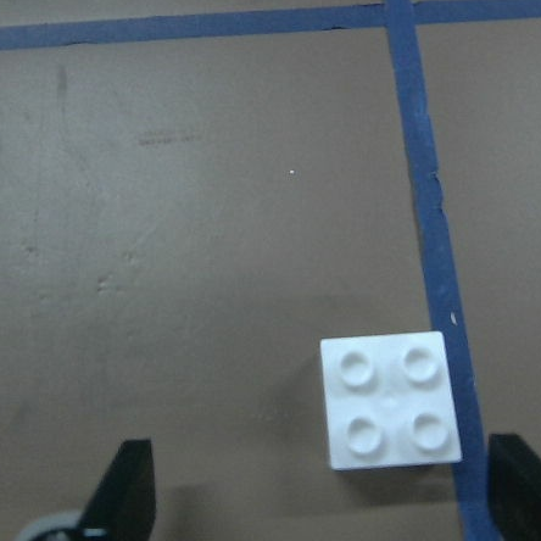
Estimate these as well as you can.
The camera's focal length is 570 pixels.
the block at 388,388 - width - 3.1 centimeters
